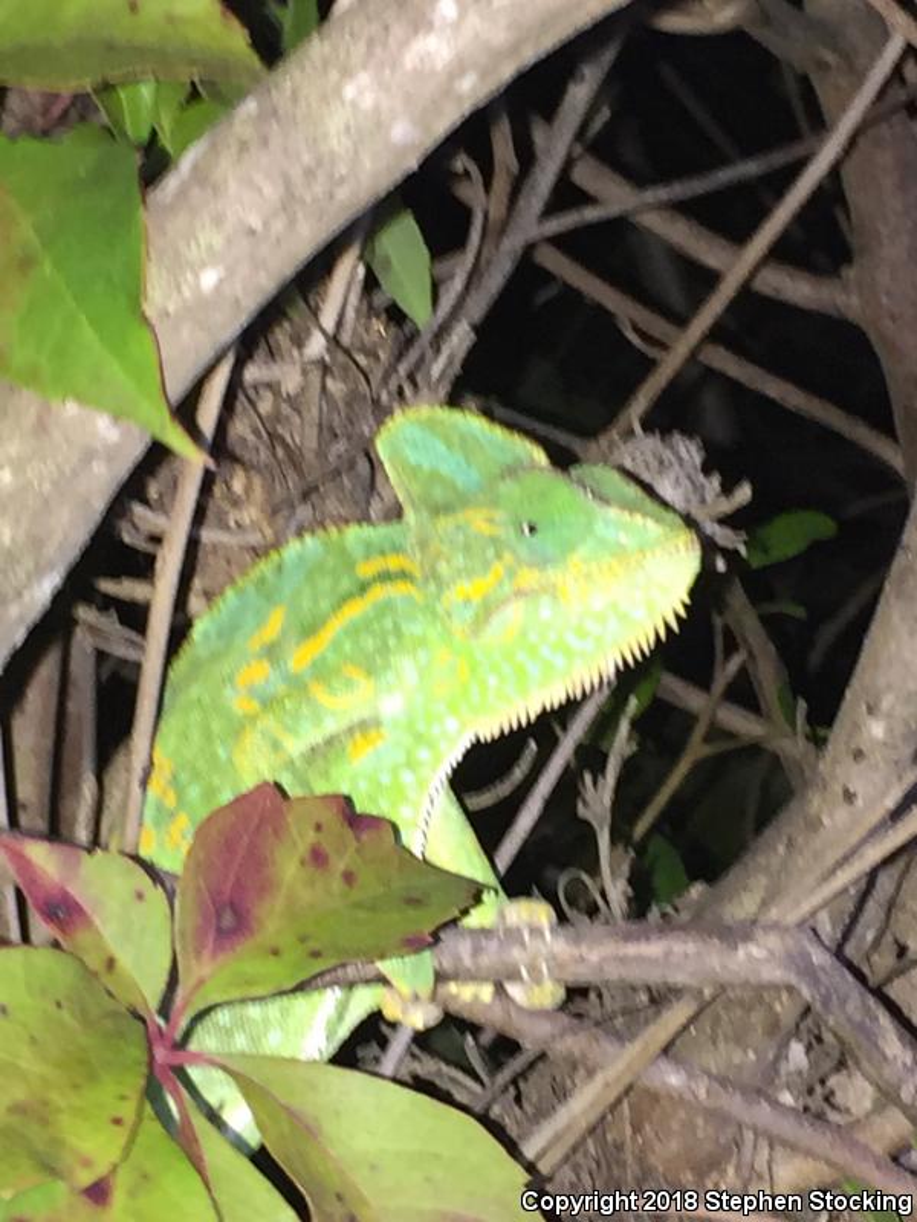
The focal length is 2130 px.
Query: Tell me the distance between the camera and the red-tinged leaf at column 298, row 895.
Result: 39.1 centimetres
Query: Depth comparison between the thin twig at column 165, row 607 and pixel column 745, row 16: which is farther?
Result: pixel column 745, row 16
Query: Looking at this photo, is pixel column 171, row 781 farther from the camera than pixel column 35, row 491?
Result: yes
